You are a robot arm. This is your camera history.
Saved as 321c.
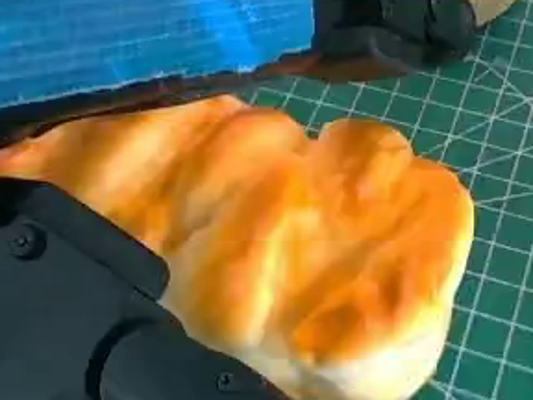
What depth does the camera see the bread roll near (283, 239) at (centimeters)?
13.7 cm
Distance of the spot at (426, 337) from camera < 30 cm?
yes
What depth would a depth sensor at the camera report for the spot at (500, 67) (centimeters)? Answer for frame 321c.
20.7 cm
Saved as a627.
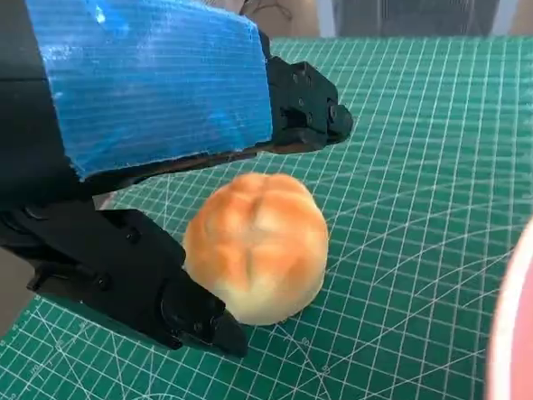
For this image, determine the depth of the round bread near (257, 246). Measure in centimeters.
15.0 cm
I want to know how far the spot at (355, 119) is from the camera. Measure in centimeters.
25.1 cm
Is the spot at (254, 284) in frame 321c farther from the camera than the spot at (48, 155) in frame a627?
yes
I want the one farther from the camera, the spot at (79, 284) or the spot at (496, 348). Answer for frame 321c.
the spot at (496, 348)
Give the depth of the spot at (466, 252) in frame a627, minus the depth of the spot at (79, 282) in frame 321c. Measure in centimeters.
8.5 cm
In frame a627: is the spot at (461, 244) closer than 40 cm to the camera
yes
